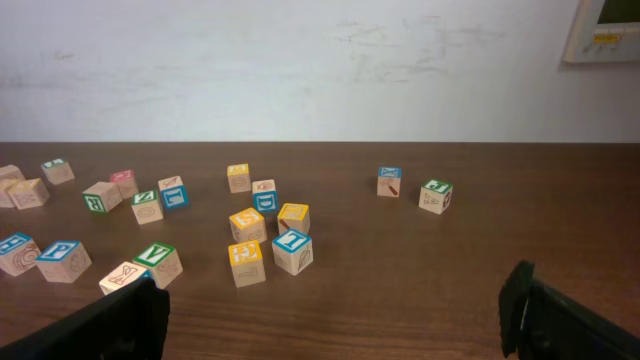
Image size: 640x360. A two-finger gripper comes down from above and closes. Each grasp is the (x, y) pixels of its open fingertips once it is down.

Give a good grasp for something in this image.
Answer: [[124, 215], [176, 211]]

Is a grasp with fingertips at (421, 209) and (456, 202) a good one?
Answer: Yes

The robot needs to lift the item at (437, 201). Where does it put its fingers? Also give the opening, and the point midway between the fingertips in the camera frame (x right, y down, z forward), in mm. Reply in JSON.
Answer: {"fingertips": [[408, 192], [464, 212]], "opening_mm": 78, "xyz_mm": [155, 30, 425]}

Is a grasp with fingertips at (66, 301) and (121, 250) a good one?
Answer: No

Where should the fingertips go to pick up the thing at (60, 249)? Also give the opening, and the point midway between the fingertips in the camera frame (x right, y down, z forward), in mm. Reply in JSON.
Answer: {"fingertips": [[36, 279], [97, 254]], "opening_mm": 55, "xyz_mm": [-267, 94, 344]}

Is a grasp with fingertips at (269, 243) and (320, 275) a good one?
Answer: Yes

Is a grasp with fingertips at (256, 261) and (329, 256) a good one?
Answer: No

